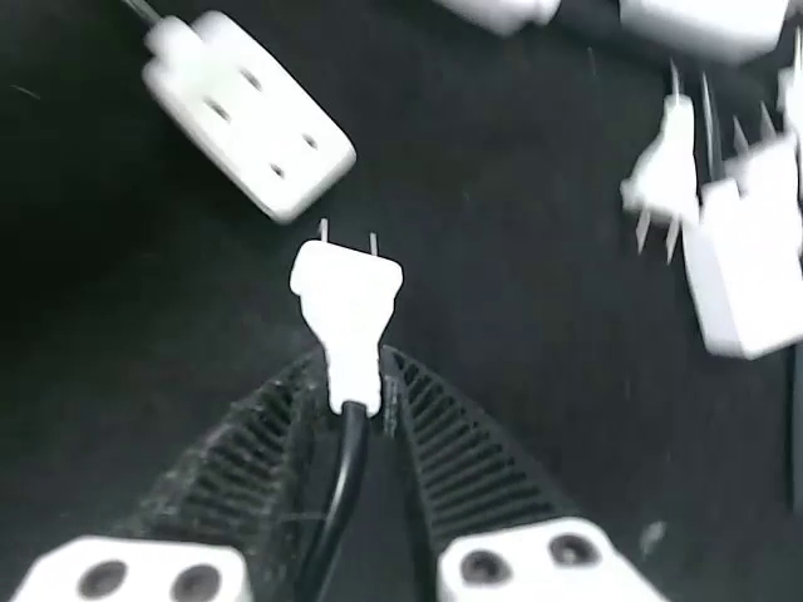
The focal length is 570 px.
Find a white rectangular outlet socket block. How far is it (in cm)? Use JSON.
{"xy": [230, 94], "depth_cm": 15.1}
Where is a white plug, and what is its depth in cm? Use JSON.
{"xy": [346, 287], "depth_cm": 12.2}
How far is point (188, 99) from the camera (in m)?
0.149
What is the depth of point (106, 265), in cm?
16.2
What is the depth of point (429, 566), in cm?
7.9
